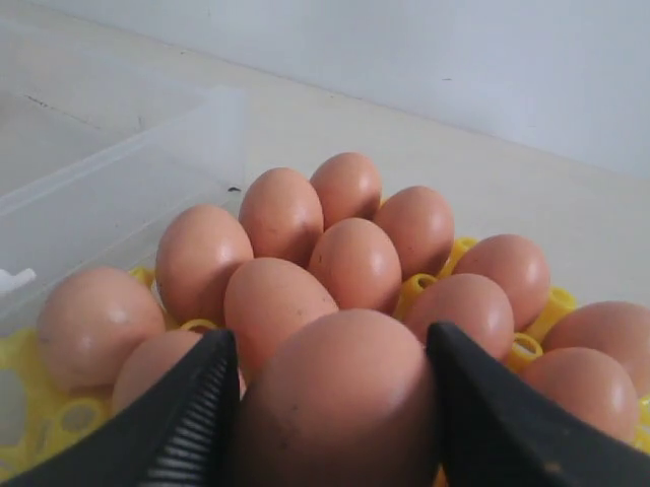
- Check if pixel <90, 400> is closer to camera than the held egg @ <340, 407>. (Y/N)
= N
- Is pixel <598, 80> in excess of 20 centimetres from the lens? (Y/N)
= Y
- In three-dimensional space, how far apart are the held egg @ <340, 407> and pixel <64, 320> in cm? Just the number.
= 11.0
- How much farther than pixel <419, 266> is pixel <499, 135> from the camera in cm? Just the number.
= 24.2
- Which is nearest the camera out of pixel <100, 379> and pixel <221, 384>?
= pixel <221, 384>
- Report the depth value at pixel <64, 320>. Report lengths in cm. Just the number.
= 15.7
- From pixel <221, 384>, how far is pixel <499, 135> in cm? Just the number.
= 43.4
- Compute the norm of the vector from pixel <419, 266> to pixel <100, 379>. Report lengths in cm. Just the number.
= 14.1
